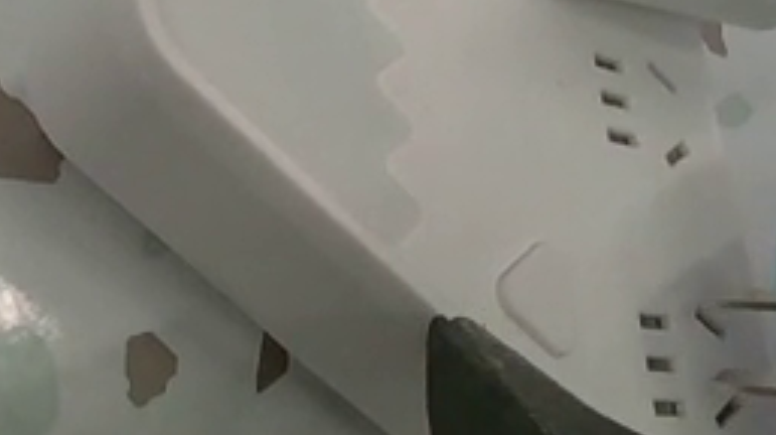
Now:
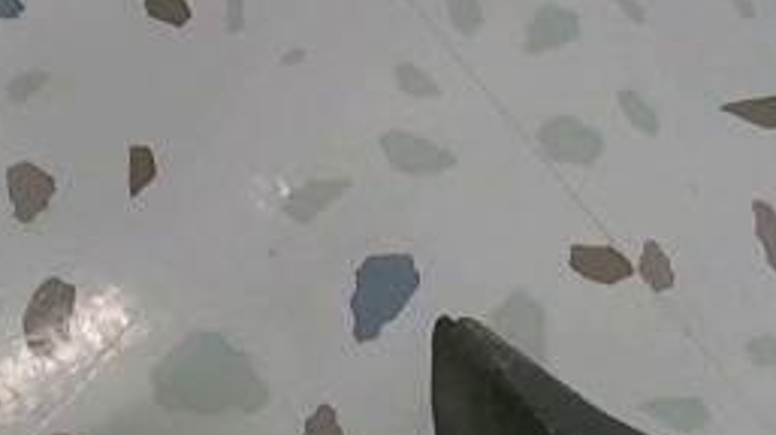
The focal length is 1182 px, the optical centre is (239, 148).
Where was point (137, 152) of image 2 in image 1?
[270, 340]
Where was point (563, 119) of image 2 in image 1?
hidden
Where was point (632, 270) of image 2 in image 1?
out of view
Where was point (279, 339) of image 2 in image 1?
out of view
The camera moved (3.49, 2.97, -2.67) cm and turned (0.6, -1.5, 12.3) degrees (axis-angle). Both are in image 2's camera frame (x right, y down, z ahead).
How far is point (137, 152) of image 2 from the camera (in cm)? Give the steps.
Same point in image 1: (270, 340)
Lens distortion: small
Corrected for the turn = (270, 340) rotated by (-0.6, 1.5, -12.3) degrees = (343, 339)
Disparity in x = 343 - 137 = 206 px
Pixels from centre = 343 - 239 = 104 px
Depth = (focal length * move right - pixels from centre * move ahead) / disparity = (1182 * 3.49 - 104 * (-2.67)) / 206 = (4125.18 - (-277.68)) / 206 = 4402.86 / 206 = 21.4 cm
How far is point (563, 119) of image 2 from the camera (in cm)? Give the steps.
Same point in image 1: hidden, so can't triangulate
Depth: about 24.5 cm
